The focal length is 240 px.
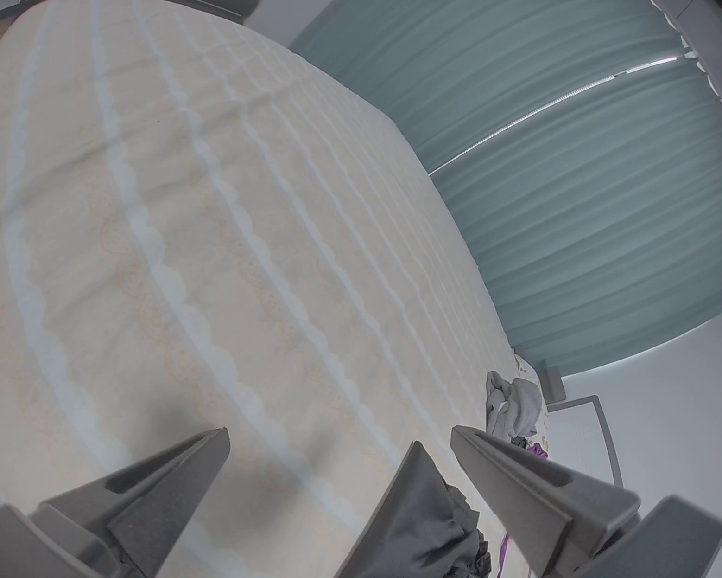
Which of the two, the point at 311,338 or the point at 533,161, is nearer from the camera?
the point at 311,338

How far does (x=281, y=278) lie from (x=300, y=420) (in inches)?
4.27

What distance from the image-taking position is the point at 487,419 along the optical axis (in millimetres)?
449

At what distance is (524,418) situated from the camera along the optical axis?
434 millimetres

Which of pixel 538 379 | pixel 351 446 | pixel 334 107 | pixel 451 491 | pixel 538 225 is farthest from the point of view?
pixel 538 225

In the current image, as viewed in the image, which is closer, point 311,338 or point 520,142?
point 311,338

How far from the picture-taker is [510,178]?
1.23 m

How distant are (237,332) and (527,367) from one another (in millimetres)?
1497

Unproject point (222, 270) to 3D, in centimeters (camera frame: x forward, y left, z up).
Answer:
(14.8, 9.3, 1.4)

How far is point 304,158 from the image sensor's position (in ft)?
0.95

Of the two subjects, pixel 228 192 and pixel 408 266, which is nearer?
pixel 228 192

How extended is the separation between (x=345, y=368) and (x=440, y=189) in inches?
58.88

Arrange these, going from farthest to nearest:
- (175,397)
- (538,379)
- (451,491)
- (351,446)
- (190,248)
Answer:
(538,379) > (451,491) > (351,446) > (190,248) > (175,397)

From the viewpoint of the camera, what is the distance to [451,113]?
1.23 metres

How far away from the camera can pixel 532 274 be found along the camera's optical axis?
134.1 centimetres

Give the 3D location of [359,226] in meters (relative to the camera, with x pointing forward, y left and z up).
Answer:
(0.323, 0.002, 0.084)

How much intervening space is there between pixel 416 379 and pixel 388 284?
12.8 centimetres

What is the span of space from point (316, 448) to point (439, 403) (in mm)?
222

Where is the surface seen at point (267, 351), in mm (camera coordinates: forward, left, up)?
(150, 63, -41)

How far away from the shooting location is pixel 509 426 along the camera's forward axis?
1.348ft

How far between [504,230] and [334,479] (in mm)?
1573

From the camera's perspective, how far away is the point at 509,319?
4.905ft

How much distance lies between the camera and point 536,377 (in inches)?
43.17
